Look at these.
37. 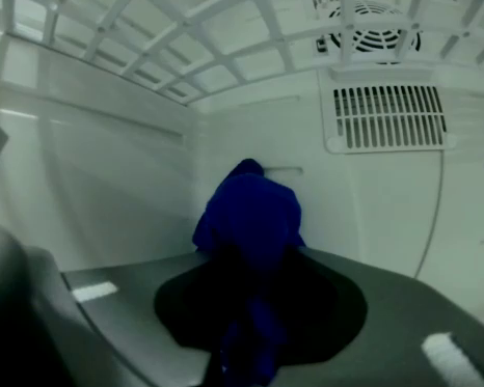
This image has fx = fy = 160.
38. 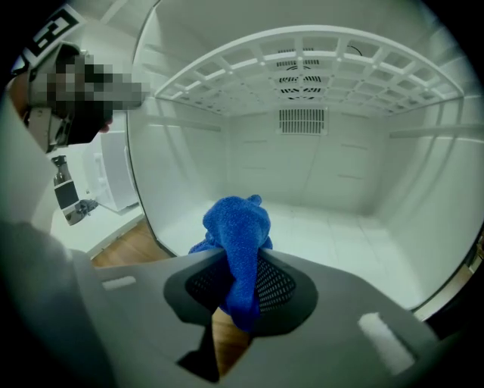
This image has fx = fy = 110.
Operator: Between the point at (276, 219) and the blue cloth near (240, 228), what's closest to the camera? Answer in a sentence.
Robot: Between the point at (276, 219) and the blue cloth near (240, 228), the lens is nearest to the blue cloth near (240, 228).
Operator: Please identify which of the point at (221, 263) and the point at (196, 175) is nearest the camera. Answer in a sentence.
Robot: Comparing the point at (221, 263) with the point at (196, 175), the nearer to the camera is the point at (221, 263).
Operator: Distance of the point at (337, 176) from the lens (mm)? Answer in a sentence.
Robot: Seen from the camera, the point at (337, 176) lies at a depth of 191 millimeters.
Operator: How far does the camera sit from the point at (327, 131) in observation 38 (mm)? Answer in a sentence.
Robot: Looking through the camera, the point at (327, 131) in observation 38 is about 176 millimeters away.
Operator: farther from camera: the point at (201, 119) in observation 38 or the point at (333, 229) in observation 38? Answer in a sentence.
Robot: Comparing how far the point at (201, 119) in observation 38 and the point at (333, 229) in observation 38 are from the camera, the farther is the point at (201, 119) in observation 38.
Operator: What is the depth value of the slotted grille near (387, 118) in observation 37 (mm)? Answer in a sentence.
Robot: Relative to the camera, the slotted grille near (387, 118) in observation 37 sits at a depth of 75 millimeters.
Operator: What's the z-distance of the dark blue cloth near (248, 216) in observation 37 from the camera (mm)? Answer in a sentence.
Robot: The distance between the lens and the dark blue cloth near (248, 216) in observation 37 is 74 millimeters.
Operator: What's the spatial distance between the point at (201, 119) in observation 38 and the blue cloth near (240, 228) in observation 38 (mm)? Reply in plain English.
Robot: Straight-line distance, the point at (201, 119) in observation 38 to the blue cloth near (240, 228) in observation 38: 219 millimeters.
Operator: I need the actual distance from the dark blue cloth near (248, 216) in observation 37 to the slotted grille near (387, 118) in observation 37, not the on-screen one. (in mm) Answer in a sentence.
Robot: The distance from the dark blue cloth near (248, 216) in observation 37 to the slotted grille near (387, 118) in observation 37 is 116 millimeters.
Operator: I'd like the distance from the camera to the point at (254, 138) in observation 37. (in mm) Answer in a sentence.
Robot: The camera is separated from the point at (254, 138) in observation 37 by 127 millimeters.
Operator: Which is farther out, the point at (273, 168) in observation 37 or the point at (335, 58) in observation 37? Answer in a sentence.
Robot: Of the point at (273, 168) in observation 37 and the point at (335, 58) in observation 37, the one farther from the camera is the point at (273, 168) in observation 37.
